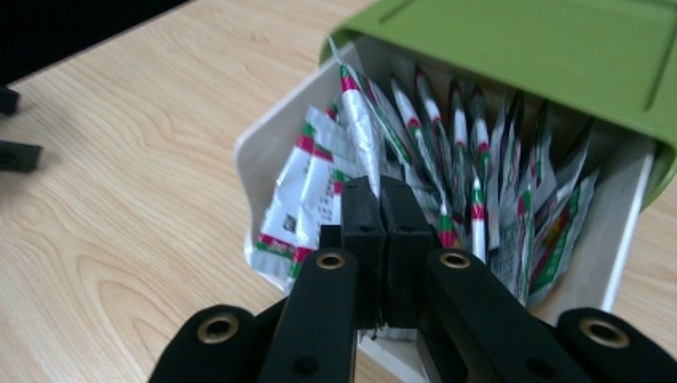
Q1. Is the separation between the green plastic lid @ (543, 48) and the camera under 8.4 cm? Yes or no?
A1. no

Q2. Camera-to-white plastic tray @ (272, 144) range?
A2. 15.6 cm

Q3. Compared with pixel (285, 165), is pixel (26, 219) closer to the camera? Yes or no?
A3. no

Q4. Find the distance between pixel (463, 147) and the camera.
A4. 15.7 cm

